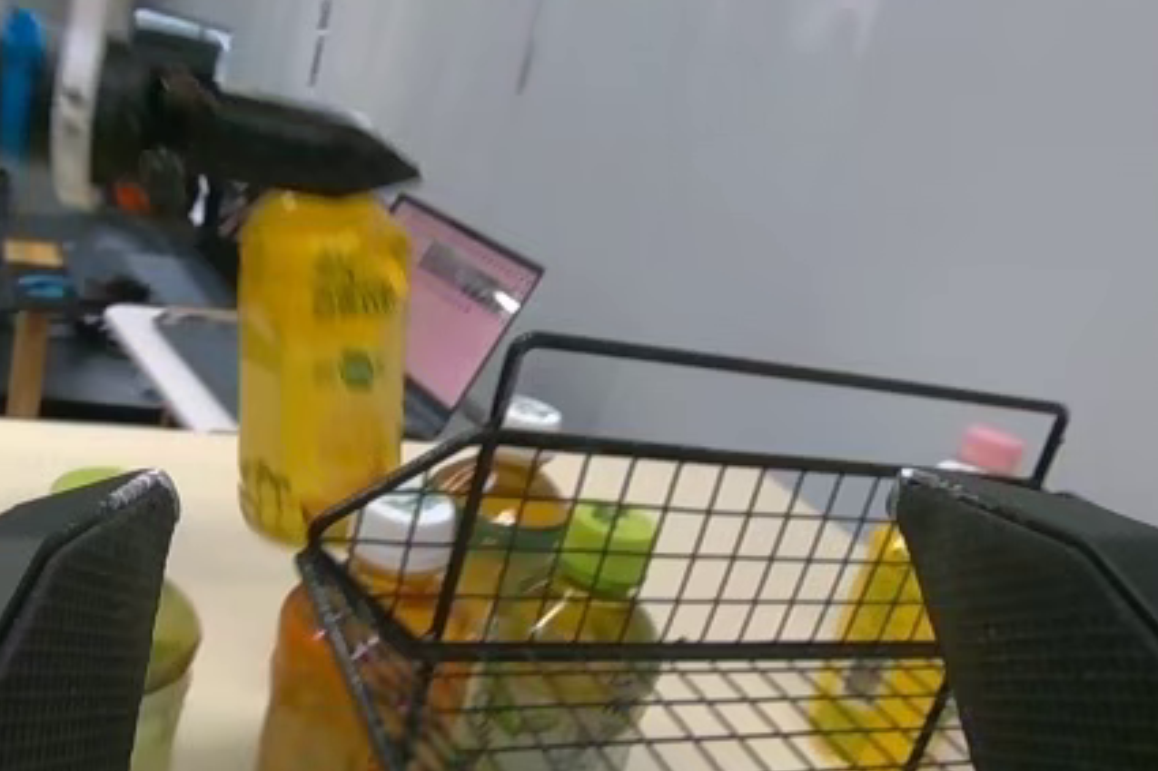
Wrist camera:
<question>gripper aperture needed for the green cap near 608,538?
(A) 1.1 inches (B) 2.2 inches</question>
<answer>A</answer>
